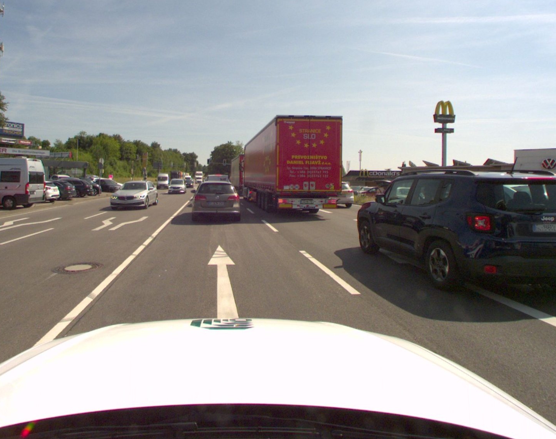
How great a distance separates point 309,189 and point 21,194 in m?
14.5

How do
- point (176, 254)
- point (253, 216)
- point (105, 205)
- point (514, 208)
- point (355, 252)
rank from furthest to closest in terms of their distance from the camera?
point (105, 205)
point (253, 216)
point (355, 252)
point (176, 254)
point (514, 208)

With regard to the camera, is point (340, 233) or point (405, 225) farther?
point (340, 233)

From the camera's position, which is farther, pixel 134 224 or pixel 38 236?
pixel 134 224

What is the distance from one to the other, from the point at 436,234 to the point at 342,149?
9515 mm

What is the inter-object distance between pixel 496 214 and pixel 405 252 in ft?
5.84

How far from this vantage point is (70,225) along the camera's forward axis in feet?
38.6

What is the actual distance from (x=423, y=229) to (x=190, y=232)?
643cm

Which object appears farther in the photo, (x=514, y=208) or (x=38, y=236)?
(x=38, y=236)

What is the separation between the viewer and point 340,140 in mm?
14903

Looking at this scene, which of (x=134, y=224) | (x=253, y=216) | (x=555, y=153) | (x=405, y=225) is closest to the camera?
(x=405, y=225)

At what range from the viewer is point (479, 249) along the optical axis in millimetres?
5104

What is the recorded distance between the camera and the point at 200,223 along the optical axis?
41.3 ft

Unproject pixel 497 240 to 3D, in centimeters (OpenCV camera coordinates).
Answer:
(256, 22, 505)

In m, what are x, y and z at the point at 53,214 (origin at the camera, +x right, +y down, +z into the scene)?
(-10.02, -0.15, 15.43)

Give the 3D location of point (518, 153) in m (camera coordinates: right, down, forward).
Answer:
(19.45, -5.60, 34.33)

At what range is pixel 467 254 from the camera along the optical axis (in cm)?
518

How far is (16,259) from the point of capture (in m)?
6.58

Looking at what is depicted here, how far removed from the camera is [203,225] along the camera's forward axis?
1189cm

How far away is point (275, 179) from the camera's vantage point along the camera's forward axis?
47.8ft

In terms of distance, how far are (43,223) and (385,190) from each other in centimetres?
1135

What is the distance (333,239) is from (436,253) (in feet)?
13.6

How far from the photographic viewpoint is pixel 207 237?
952 cm
